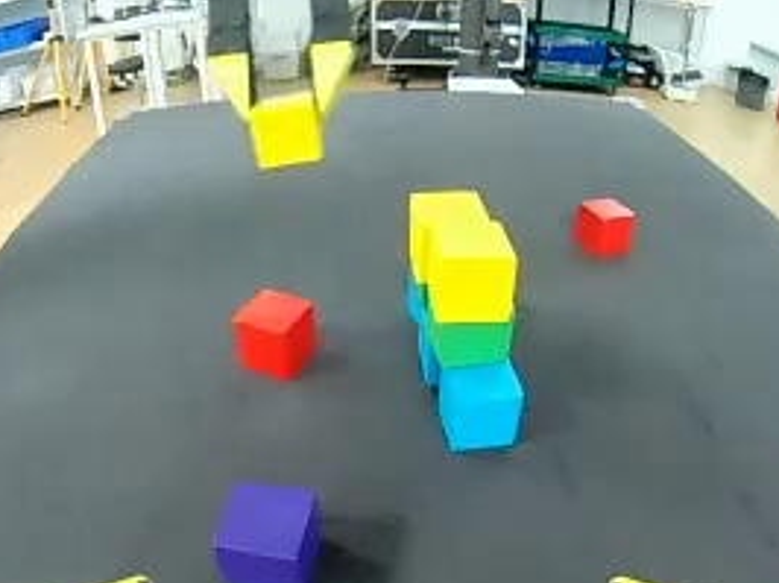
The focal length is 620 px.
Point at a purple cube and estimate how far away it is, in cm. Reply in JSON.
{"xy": [270, 534], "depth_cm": 20.0}
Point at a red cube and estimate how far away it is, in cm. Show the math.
Pixel: (273, 332)
Edge pixels: (276, 291), (276, 379)
Size in pixels = 379 - 291 = 88 px
Physical size ≈ 4.4 cm
Depth = focal length * physical size / size in pixels = 620 * 4.4 / 88 = 31.0 cm
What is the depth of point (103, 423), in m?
0.279
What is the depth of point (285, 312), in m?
0.300
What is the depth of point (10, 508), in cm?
23.4
